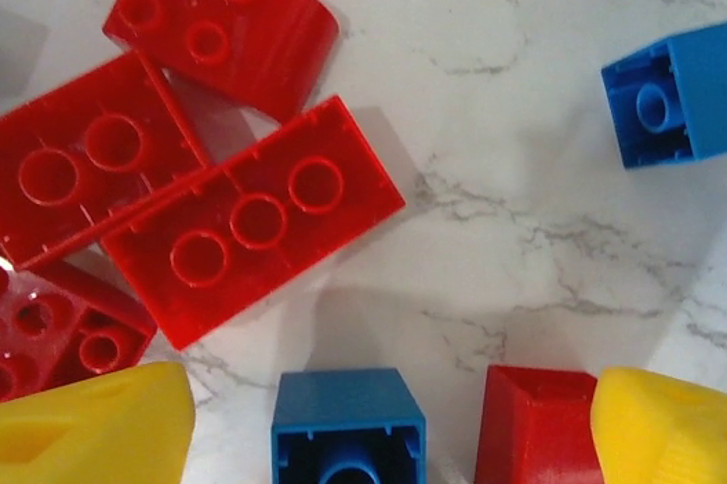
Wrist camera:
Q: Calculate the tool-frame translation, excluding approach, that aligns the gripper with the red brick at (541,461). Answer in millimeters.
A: 35 mm right and 39 mm down
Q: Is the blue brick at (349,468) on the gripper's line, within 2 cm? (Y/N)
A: N
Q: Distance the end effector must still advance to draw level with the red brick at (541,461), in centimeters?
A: ~1.5 cm
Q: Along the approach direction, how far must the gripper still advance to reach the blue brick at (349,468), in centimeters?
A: ~1.1 cm
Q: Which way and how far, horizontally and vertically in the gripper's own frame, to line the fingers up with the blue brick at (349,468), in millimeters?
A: 10 mm left and 37 mm down
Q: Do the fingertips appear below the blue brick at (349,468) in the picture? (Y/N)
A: N
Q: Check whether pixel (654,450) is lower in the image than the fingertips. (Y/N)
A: Y
